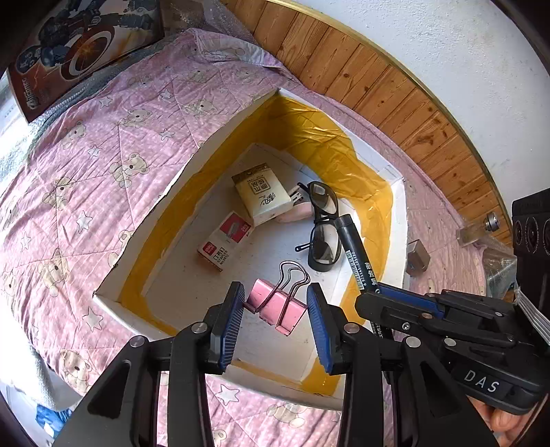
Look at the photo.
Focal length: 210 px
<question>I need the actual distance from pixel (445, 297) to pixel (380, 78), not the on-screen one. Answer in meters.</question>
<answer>0.557</answer>
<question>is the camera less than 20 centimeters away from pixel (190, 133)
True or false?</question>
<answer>False</answer>
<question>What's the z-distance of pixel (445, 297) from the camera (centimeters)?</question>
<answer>11.3</answer>
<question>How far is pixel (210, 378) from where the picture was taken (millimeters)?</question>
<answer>191</answer>
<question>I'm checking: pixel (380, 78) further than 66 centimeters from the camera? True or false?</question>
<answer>False</answer>
